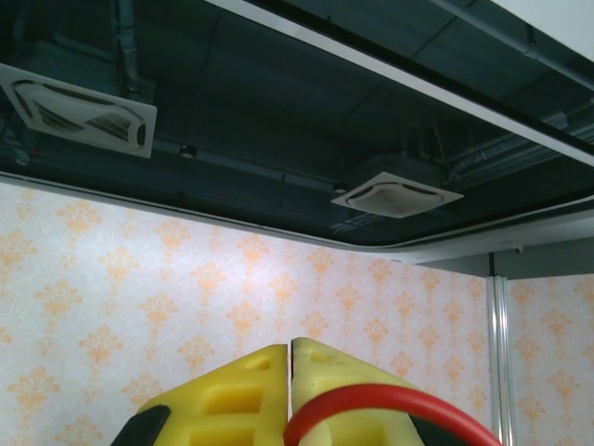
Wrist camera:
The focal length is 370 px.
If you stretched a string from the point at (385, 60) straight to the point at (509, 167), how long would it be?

Approximately 1.94 metres

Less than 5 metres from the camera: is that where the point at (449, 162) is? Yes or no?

Yes

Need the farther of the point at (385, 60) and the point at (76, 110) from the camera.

The point at (76, 110)

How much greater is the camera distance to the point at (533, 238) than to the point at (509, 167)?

Approximately 0.49 metres

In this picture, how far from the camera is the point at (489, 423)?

Approximately 0.82 metres

